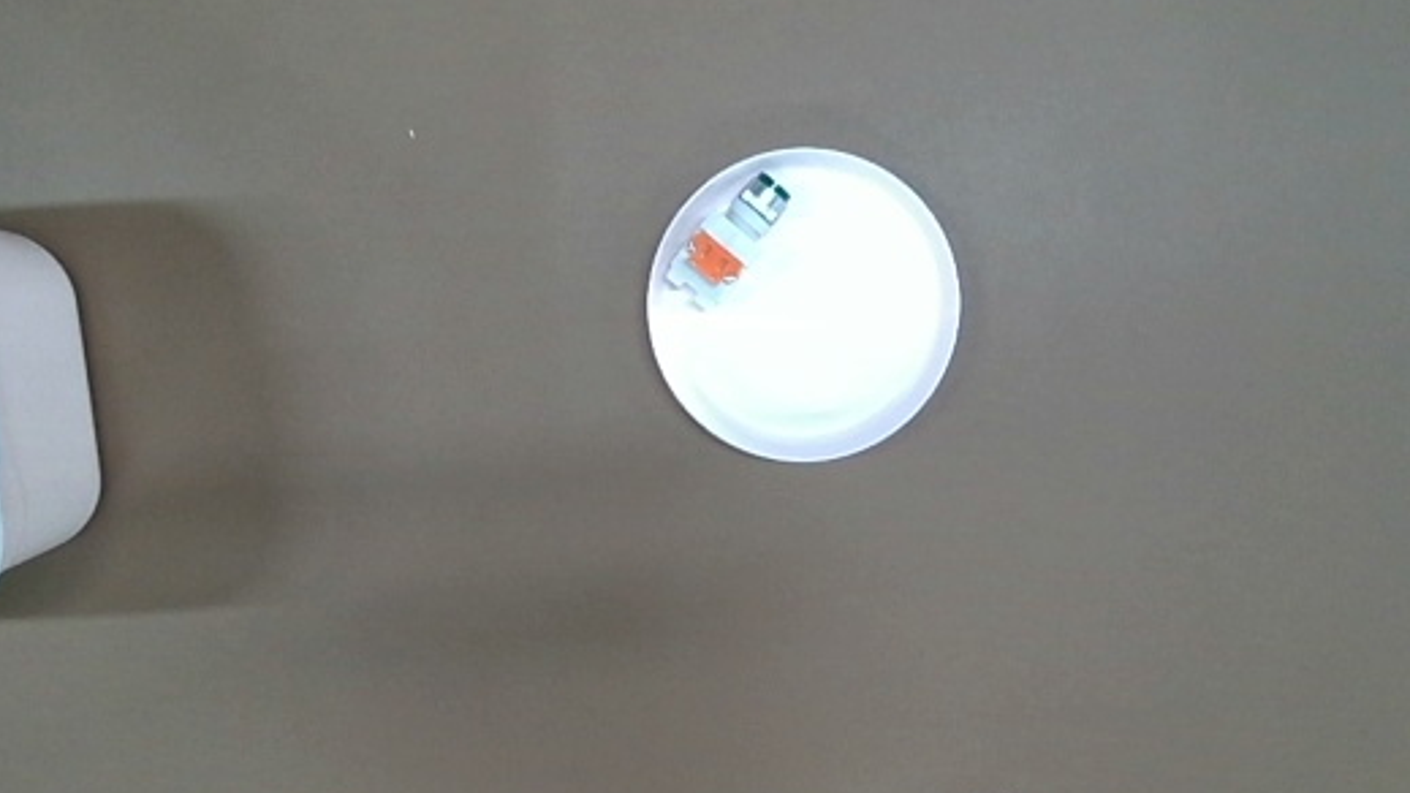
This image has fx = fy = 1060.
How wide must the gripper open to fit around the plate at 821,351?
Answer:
185mm
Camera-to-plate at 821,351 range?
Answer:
639mm
